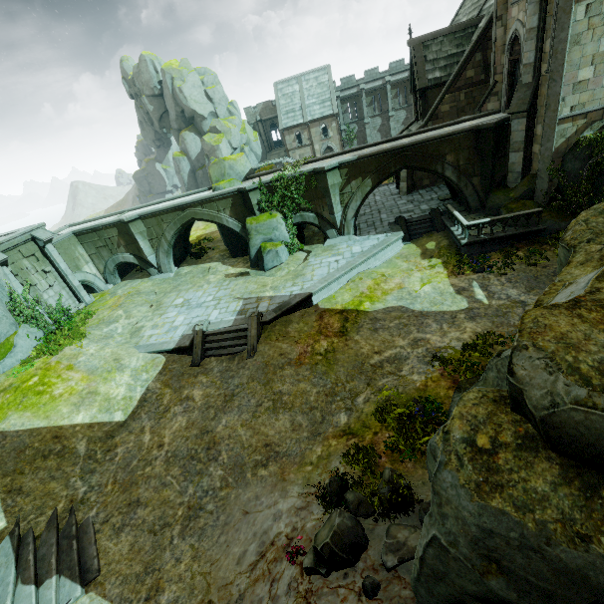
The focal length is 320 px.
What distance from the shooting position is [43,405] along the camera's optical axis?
1358 cm

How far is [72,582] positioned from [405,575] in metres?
8.94

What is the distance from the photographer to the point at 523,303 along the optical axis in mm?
14015

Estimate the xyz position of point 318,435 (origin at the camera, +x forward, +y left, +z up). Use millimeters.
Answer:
(11241, -589, -4736)

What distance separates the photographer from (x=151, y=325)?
18.7m

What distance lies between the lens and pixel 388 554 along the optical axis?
5.96m

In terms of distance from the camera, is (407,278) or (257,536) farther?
(407,278)

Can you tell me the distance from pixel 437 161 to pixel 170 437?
1992 centimetres

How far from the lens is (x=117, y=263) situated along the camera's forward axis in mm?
25254

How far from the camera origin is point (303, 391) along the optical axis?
42.4 feet

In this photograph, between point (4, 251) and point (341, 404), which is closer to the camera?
point (341, 404)

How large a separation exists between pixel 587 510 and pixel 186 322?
17.8 meters

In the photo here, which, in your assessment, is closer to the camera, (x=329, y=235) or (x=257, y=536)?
(x=257, y=536)

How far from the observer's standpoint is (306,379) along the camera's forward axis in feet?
43.7

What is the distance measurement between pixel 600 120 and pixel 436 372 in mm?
14843

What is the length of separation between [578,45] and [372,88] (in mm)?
39686

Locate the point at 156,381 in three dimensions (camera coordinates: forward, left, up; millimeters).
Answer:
(14857, 6750, -3702)

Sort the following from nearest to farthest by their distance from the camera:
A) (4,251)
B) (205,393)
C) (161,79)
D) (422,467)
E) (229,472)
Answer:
(422,467)
(229,472)
(205,393)
(4,251)
(161,79)

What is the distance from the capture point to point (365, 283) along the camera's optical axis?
59.4 ft

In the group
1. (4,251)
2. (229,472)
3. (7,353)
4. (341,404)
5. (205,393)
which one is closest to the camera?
(229,472)

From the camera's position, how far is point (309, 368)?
1373 centimetres

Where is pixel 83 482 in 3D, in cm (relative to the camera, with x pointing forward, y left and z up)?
(1124, 774, -641)

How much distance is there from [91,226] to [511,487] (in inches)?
1111
